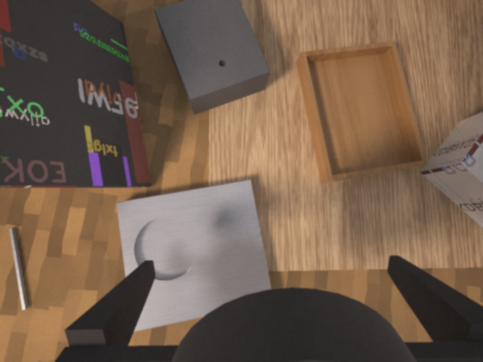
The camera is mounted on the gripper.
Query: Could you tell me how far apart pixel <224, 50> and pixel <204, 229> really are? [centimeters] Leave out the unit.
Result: 11.0
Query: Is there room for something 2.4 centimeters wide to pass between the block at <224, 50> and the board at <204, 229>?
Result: Yes.
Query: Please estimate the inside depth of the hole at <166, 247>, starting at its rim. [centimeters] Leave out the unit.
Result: 0.4
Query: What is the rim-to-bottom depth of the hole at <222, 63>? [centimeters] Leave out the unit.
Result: 0.3
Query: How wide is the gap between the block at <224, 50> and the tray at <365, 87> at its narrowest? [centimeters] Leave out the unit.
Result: 2.6
